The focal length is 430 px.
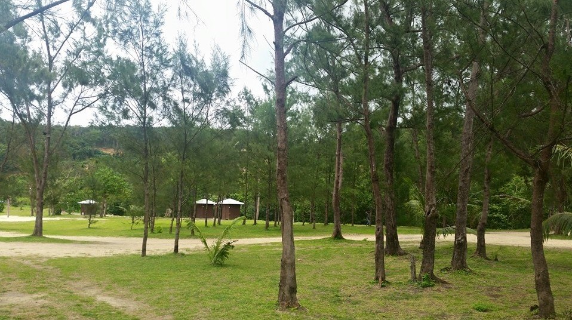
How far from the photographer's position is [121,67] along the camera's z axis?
14273 millimetres

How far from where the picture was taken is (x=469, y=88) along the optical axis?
37.0 feet

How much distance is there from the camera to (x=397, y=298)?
7.75 metres

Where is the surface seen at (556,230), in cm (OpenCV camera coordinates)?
(519, 136, 823)

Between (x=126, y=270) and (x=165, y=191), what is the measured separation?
18.1 meters

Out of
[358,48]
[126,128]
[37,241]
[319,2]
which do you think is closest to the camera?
[319,2]

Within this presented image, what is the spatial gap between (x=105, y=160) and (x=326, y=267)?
873 cm

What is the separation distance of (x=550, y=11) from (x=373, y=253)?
10.7m

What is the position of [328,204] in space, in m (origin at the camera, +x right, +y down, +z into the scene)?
(3.80, 4.01, 38.69)

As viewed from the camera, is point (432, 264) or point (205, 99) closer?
point (432, 264)

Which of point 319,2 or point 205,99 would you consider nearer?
point 319,2

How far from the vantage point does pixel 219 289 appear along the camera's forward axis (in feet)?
28.5

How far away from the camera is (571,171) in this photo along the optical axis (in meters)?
9.66

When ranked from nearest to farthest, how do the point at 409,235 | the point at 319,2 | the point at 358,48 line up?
the point at 319,2 < the point at 358,48 < the point at 409,235

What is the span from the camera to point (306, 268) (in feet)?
40.1

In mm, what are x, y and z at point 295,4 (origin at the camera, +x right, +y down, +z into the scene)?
(167, -2629, 7246)

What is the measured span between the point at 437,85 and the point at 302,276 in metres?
6.37

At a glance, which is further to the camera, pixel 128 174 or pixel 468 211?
pixel 468 211

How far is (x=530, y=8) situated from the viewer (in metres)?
6.60

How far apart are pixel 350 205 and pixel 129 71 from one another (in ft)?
89.3

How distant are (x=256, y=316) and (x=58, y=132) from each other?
2736 cm

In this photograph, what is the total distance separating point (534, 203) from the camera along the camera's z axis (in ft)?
19.6

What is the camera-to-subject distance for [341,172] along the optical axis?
23.8 metres
